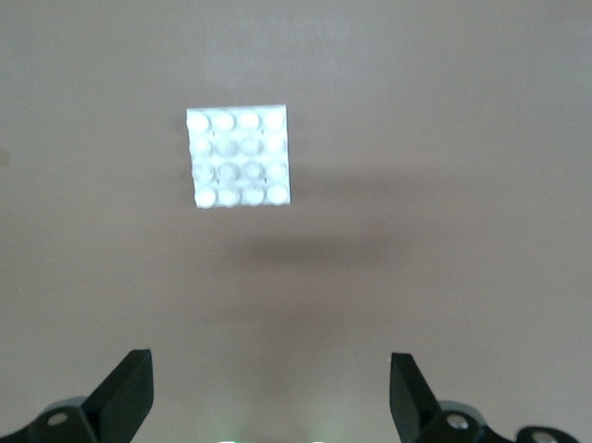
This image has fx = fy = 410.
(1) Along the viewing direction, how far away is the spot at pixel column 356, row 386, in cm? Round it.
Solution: 64 cm
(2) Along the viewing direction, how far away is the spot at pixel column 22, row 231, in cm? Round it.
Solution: 57 cm
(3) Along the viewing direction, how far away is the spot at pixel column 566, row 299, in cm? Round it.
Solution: 60 cm
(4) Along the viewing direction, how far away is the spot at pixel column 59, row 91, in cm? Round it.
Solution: 51 cm
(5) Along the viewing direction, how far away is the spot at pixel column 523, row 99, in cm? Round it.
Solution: 52 cm
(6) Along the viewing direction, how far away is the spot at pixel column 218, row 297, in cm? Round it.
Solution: 60 cm
